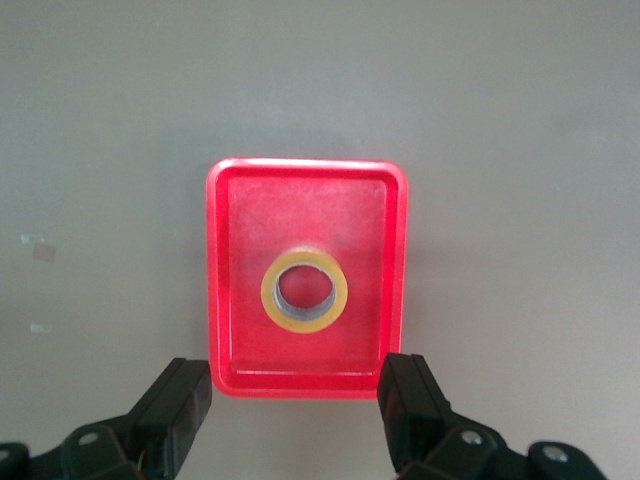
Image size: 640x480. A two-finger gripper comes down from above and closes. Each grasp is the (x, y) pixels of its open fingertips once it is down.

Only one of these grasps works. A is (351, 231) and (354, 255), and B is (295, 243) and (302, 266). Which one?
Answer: B

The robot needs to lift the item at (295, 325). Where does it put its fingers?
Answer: [[256, 279], [285, 283]]

